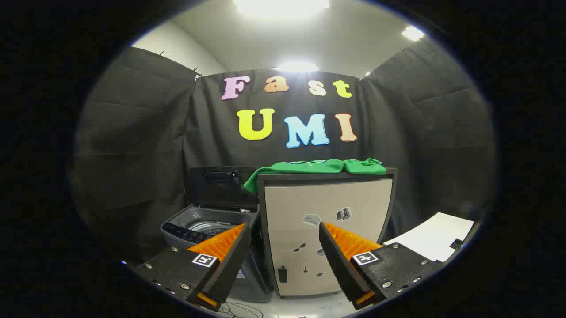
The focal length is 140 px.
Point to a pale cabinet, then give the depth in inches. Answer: 295,206, 13.7 in
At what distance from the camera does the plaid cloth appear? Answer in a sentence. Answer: I don't see a plaid cloth.
